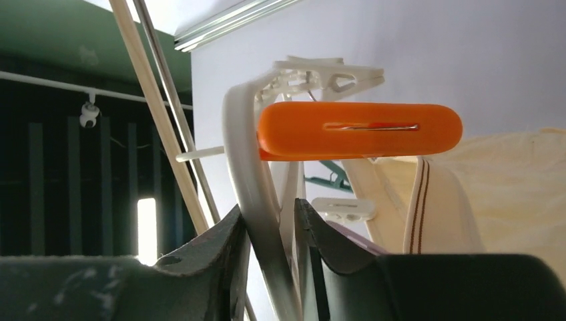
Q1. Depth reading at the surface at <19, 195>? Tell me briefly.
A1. That's 1.31 m.

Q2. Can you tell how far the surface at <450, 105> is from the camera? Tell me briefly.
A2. Somewhere near 0.39 m.

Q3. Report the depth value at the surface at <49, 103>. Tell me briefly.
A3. About 1.39 m from the camera.

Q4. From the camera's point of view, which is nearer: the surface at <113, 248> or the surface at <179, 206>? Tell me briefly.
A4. The surface at <113, 248> is nearer.

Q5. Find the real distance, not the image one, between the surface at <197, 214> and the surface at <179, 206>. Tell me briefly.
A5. Roughly 1.78 m.

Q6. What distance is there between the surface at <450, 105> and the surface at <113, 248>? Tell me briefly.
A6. Approximately 1.84 m.

